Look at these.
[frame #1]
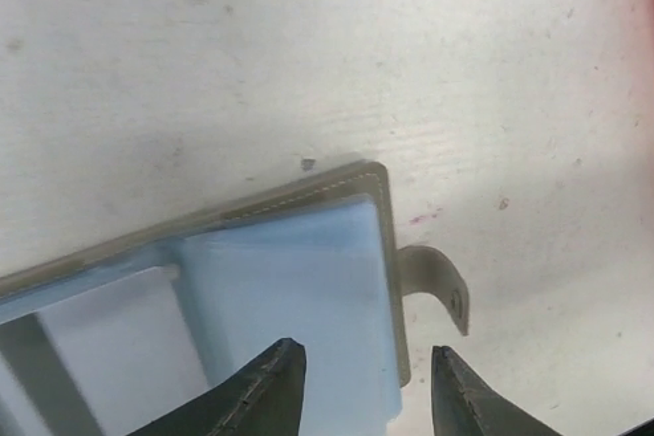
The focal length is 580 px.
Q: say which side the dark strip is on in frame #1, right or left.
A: left
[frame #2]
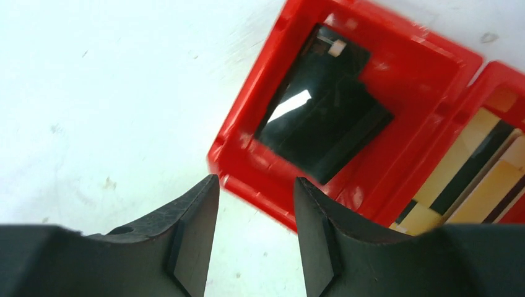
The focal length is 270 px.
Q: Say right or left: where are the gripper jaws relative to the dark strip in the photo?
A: left
